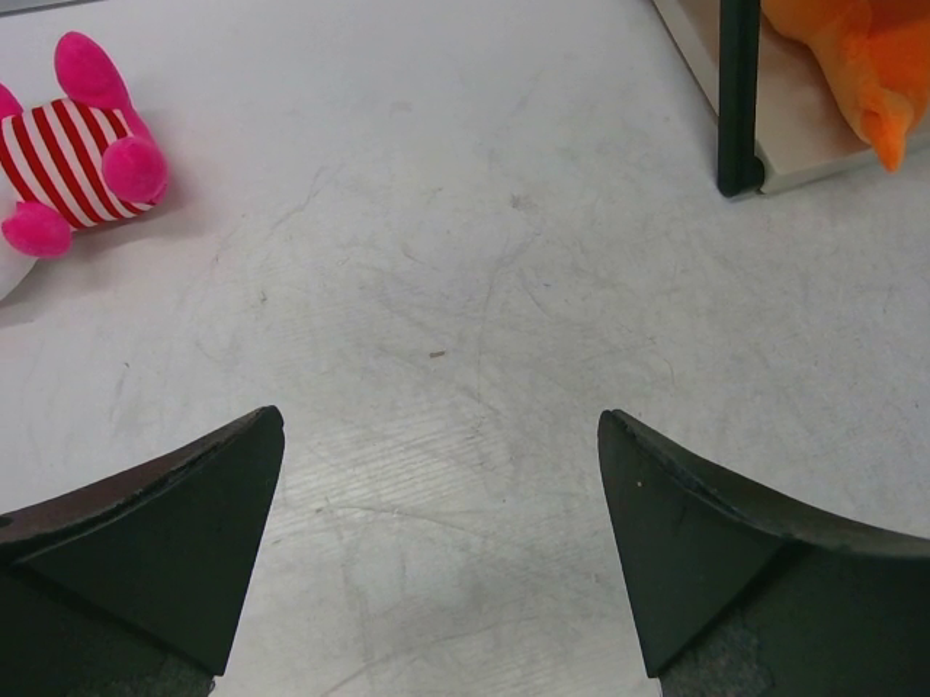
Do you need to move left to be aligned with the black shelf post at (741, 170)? no
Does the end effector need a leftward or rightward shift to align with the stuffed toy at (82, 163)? left
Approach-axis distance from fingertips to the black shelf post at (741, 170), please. 28.0 cm
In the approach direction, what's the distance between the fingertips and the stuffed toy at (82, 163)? 21.8 cm
